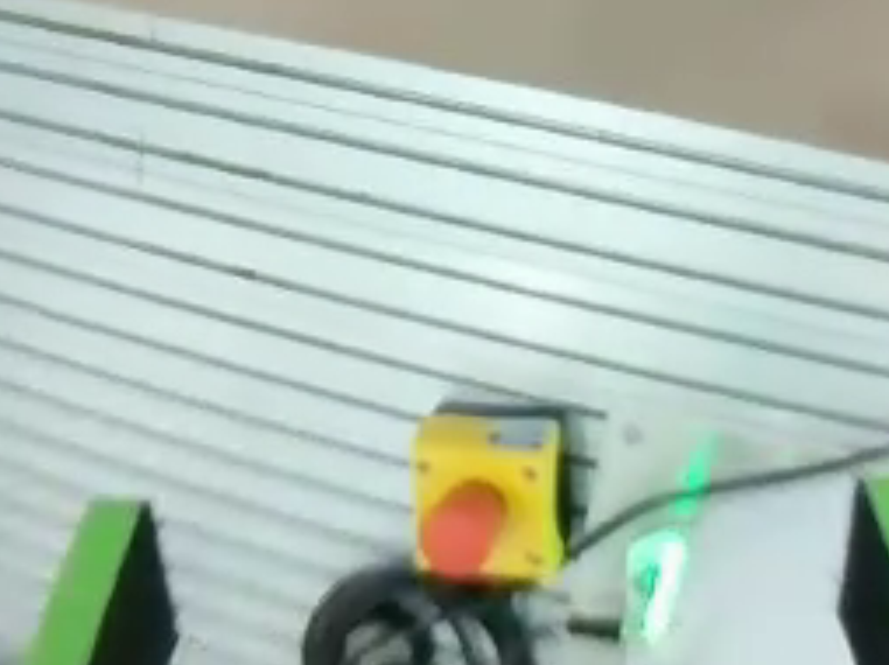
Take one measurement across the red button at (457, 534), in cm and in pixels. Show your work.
Actual size ≈ 4.9 cm
Edges: (441, 571), (482, 482)
Size in pixels = √((482 - 441)² + (571 - 482)²) = 98 px
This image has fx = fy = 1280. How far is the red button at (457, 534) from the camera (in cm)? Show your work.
Distance = focal length · actual size / size in pixels = 1280 · 4.9 / 98 = 64.0 cm
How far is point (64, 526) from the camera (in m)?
0.80
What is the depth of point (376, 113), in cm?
66.3
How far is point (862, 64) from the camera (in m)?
0.46
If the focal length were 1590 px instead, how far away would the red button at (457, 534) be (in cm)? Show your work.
Distance = focal length · actual size / size in pixels = 1590 · 4.9 / 98 = 79.5 cm
